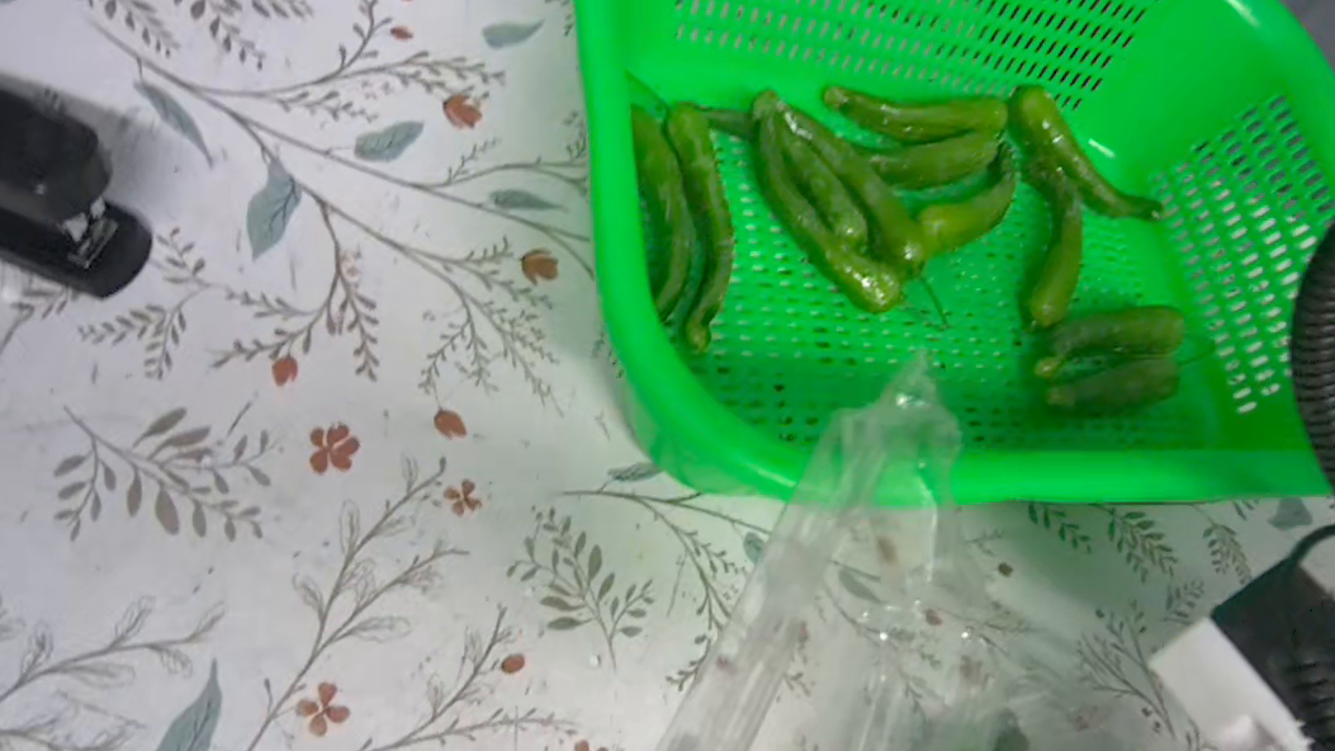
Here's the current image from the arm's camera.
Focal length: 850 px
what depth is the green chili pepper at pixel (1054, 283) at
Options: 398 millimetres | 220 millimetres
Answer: 398 millimetres
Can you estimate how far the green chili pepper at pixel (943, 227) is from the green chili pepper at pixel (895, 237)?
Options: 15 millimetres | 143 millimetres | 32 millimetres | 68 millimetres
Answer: 32 millimetres
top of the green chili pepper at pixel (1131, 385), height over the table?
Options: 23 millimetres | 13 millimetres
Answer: 23 millimetres
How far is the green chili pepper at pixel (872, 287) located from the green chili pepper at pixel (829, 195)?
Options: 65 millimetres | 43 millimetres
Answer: 43 millimetres
